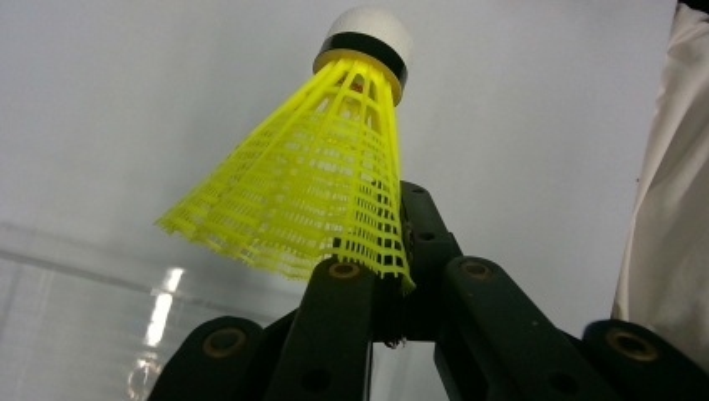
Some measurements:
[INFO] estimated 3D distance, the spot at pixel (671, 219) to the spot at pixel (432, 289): 0.302 m
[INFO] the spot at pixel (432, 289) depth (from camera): 0.080 m
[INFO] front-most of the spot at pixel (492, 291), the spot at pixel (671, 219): The spot at pixel (492, 291)
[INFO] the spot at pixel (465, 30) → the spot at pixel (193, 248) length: 0.245 m
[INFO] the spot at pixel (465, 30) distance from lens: 0.263 m
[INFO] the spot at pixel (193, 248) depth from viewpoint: 0.241 m
